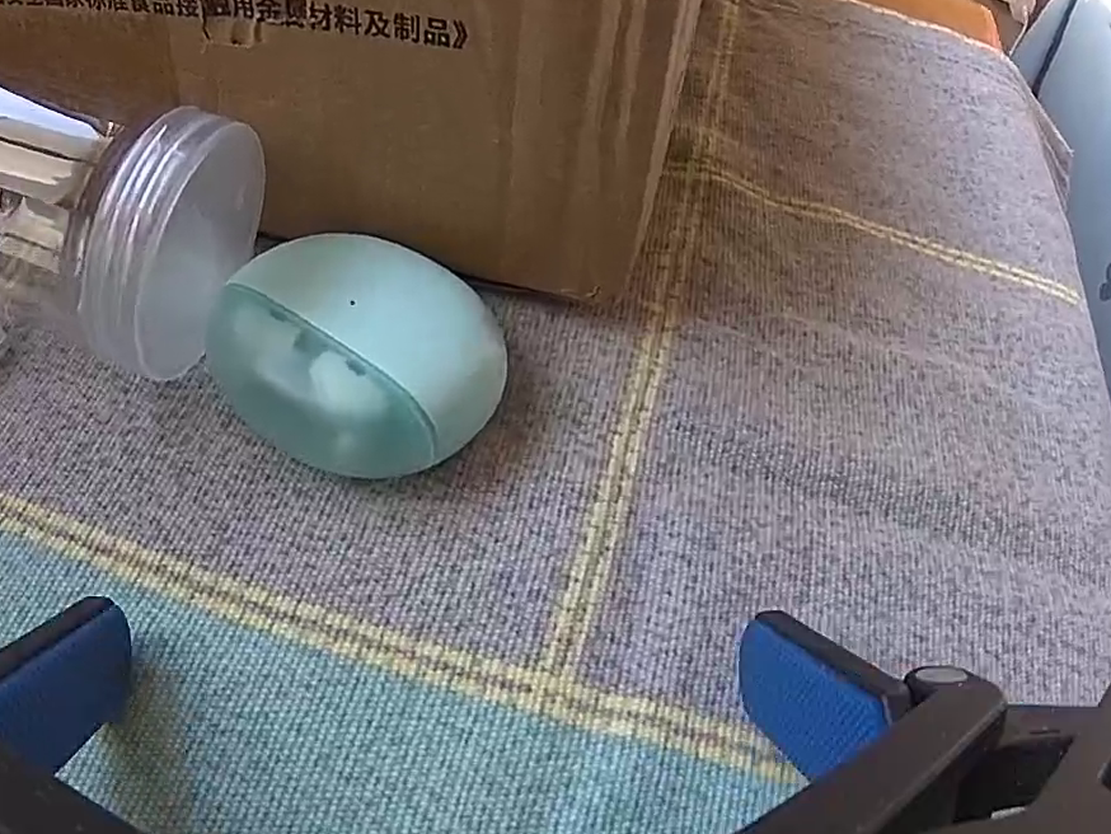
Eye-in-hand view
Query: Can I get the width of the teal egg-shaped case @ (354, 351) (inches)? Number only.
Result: 2.2
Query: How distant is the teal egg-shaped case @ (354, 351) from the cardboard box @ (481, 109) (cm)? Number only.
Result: 5.0
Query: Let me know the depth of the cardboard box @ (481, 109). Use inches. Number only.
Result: 6.6
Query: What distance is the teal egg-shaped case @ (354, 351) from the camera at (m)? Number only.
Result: 0.167
